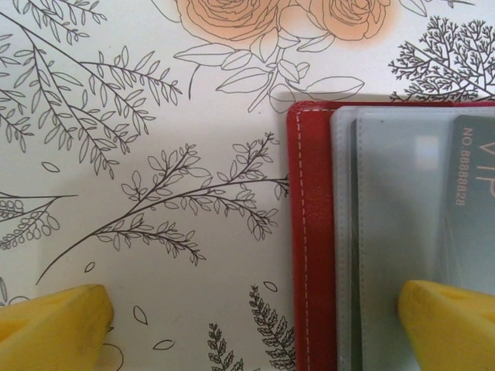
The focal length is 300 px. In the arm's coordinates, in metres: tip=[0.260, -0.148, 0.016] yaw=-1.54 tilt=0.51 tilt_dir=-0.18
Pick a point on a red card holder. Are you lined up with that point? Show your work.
Red card holder: at (309, 232)
Where the gripper would land: (253, 290)
Gap right in the image ~ 0.018 m
Gap up in the image ~ 0.018 m
Image right, in the arm's axes = (cos(yaw), sin(yaw)) = (cos(-1.54), sin(-1.54)) = (0.031, -1.000)
Image up, in the arm's axes = (-sin(yaw), cos(yaw)) = (1.000, 0.031)
Move = gap right * image right + gap up * image up = 0.018 * (0.031, -1.000) + 0.018 * (1.000, 0.031) = (0.019, -0.017) m
Target = tip + move = (0.260, -0.148) + (0.019, -0.017) = (0.279, -0.165) m
Length of the move = sqrt(0.019**2 + (-0.017)**2) = 0.025 m
Lined up (within 0.02 m)? 0.025 >= 0.02, so no
